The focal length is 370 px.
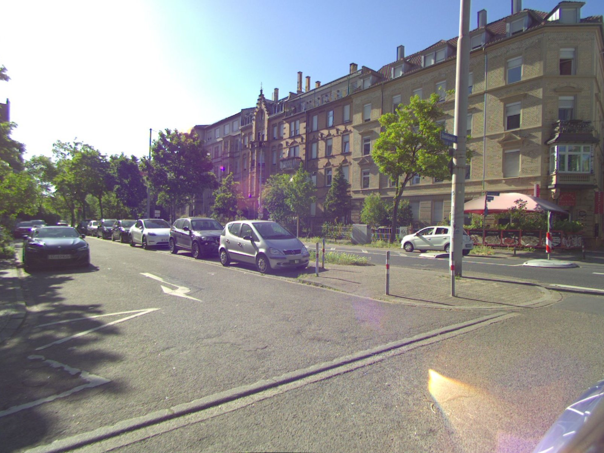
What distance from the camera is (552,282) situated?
377 inches

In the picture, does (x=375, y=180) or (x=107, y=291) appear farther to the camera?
(x=375, y=180)

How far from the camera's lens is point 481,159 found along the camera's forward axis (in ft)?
105

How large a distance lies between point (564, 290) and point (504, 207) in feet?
72.0

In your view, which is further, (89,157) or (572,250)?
(89,157)

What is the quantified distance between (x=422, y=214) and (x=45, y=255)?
104 ft

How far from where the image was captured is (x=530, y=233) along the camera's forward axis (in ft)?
78.5

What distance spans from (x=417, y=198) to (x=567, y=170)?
11.9 metres

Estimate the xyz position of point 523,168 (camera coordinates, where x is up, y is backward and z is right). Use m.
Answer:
(4.22, -29.57, 16.79)

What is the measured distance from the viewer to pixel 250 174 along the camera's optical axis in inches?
2248

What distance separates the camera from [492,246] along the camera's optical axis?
2217 cm

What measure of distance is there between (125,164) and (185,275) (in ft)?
94.0

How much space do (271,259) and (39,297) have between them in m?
5.85

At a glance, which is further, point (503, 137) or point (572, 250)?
point (503, 137)

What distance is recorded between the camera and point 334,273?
10.4m

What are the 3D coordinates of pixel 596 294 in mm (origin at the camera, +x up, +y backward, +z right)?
(-1359, -8221, 6105)

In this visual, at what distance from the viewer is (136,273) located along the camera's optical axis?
35.5ft

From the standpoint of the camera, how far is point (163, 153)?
82.4 feet

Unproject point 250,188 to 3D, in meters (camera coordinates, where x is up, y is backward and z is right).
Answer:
(5.54, -57.14, -7.94)

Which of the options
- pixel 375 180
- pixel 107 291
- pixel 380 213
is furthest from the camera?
pixel 375 180

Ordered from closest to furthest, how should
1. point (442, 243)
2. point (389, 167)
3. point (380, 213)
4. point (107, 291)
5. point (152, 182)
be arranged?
point (107, 291), point (442, 243), point (389, 167), point (152, 182), point (380, 213)

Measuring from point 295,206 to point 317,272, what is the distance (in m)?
23.3

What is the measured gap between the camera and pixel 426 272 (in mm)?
10726
